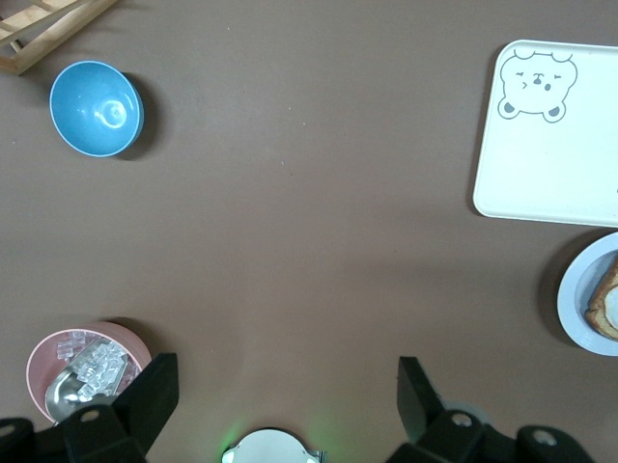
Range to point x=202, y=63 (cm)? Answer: It's 57.5 centimeters away.
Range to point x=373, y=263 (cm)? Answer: It's 63.6 centimeters away.
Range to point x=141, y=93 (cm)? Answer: It's 58.7 centimeters away.
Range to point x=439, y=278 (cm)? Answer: It's 63.9 centimeters away.
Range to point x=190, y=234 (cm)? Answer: It's 63.5 centimeters away.
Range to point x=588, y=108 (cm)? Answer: It's 57.0 centimeters away.
